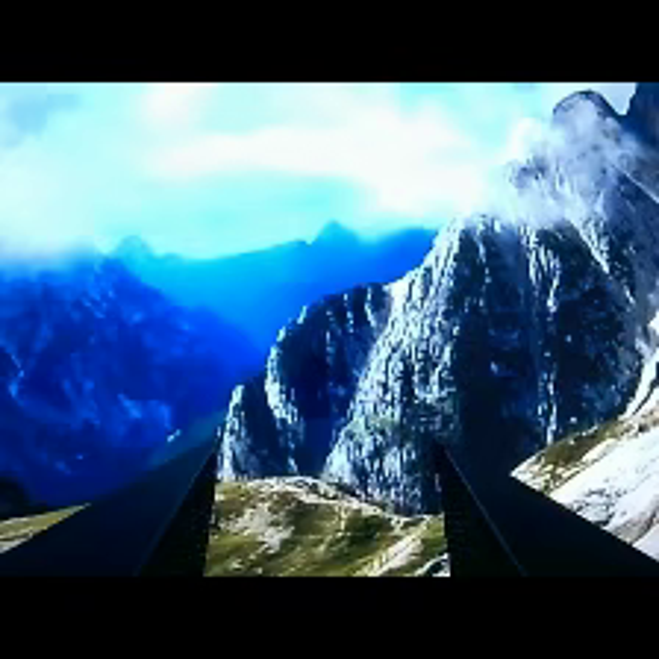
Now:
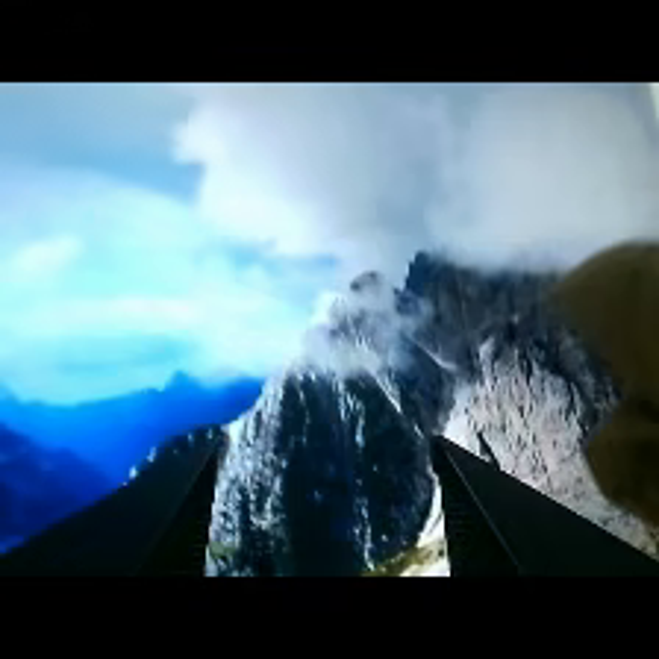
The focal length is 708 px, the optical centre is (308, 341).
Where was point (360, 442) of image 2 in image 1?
[552, 307]
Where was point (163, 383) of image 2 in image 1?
[314, 237]
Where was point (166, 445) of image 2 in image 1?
[318, 306]
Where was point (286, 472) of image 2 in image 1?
[458, 339]
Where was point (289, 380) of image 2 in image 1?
[467, 231]
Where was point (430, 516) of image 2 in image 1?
[635, 397]
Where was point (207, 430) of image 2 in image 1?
[366, 290]
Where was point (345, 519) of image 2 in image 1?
[527, 395]
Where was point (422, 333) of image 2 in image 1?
[645, 172]
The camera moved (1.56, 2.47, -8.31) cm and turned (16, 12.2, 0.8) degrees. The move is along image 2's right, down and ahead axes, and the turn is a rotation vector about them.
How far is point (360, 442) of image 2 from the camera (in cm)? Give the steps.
Same point in image 1: (552, 307)
Lens distortion: small
With the camera's turn undone = (552, 307) rotated by (-16, -12.2, -0.8) degrees = (397, 503)
Disparity in y = 503 − 442 = 61 px
Pixels from centre = 503 − 341 = 162 px
Depth = (focal length × move down − pixels from centre × move ahead) ÷ disparity = (708 × 2.47 − 162 × (-8.31)) ÷ 61 = (1748.76 − (-1346.22)) ÷ 61 = 3094.98 ÷ 61 = 50.7 cm
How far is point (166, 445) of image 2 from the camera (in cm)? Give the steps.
Same point in image 1: (318, 306)
Lens distortion: small
With the camera's turn undone = (318, 306) rotated by (-16, -12.2, -0.8) degrees = (164, 510)
Disparity in y = 510 − 445 = 65 px
Pixels from centre = 510 − 341 = 169 px
Depth = (focal length × move down − pixels from centre × move ahead) ÷ disparity = (708 × 2.47 − 169 × (-8.31)) ÷ 65 = (1748.76 − (-1404.39)) ÷ 65 = 3153.15 ÷ 65 = 48.5 cm
